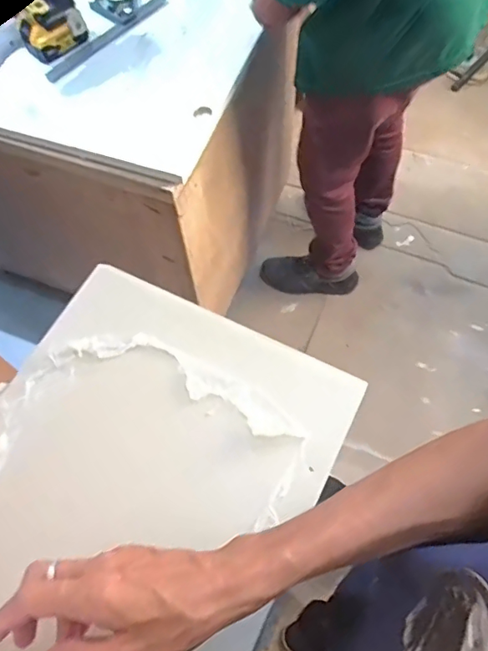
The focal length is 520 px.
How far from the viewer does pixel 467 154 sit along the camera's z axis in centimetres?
193.6

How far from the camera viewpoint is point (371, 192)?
1577 mm

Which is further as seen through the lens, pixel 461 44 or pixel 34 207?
pixel 34 207

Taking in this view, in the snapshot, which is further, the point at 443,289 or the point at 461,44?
the point at 443,289

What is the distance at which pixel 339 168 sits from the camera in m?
1.221

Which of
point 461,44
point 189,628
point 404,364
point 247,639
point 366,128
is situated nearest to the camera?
point 189,628

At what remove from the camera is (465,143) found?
195.8 cm

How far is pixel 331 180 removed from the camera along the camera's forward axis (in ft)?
4.124

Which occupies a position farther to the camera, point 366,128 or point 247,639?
point 366,128

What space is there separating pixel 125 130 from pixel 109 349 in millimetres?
584

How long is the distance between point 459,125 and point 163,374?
189.3cm

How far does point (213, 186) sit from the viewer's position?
3.501 ft

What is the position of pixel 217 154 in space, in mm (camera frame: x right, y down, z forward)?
(-53, -345, 1045)

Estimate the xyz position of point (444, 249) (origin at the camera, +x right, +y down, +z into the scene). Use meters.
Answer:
(0.696, -0.262, 1.800)

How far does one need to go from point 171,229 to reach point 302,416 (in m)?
0.630

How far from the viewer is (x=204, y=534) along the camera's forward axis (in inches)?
19.26

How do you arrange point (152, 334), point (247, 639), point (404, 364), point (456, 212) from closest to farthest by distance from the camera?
point (247, 639) → point (152, 334) → point (404, 364) → point (456, 212)

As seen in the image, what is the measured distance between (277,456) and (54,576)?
8.11 inches

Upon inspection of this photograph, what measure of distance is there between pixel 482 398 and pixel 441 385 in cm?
12.1

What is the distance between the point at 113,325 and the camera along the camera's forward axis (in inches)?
20.63

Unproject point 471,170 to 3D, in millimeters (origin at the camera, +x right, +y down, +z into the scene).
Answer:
(855, -582, 1951)

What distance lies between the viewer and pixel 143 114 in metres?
0.952

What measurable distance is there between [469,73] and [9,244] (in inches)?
71.99
